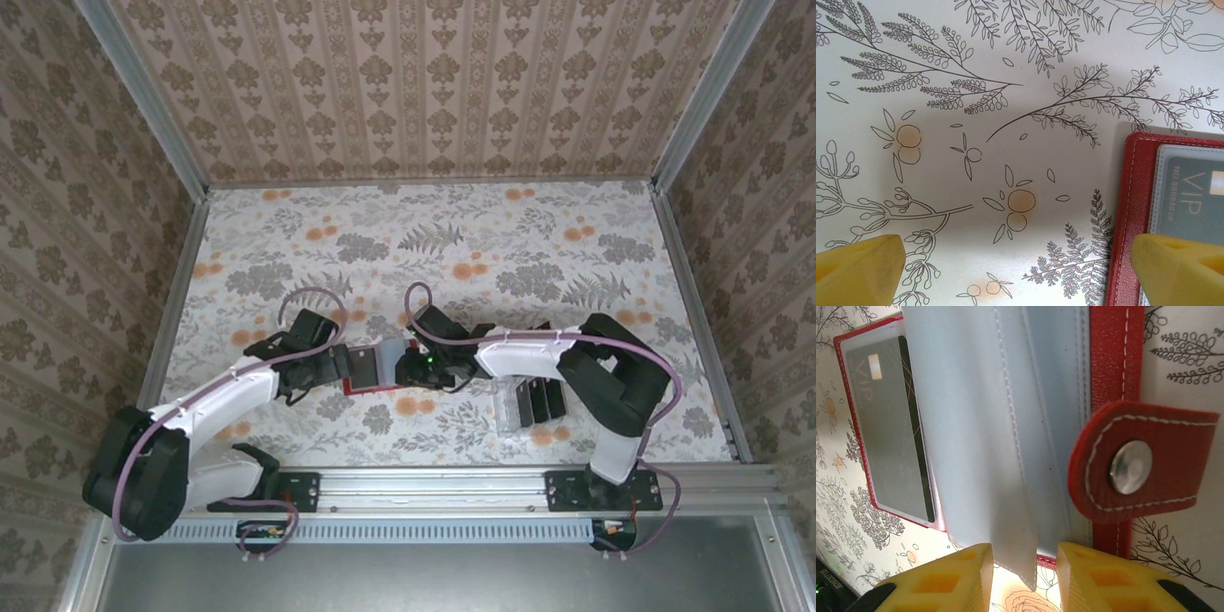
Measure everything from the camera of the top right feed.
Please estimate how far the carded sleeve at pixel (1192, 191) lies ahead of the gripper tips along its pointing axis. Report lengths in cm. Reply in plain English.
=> It's 2.4 cm.
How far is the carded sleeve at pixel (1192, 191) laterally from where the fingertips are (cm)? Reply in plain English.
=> 7.5 cm to the right to line up with the carded sleeve at pixel (1192, 191).
